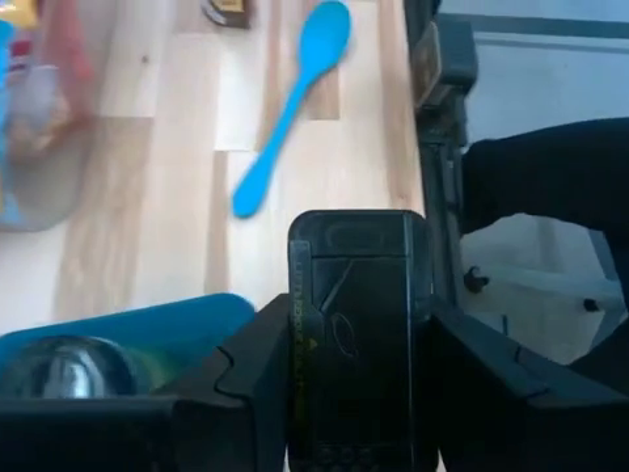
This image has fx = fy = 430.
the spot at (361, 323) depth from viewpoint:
85 mm
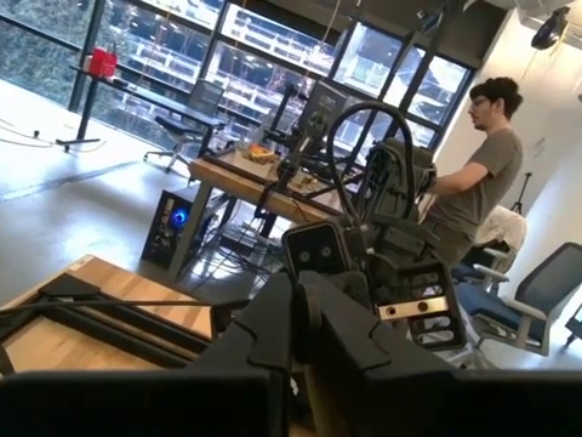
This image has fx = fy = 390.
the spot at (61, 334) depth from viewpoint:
469 mm
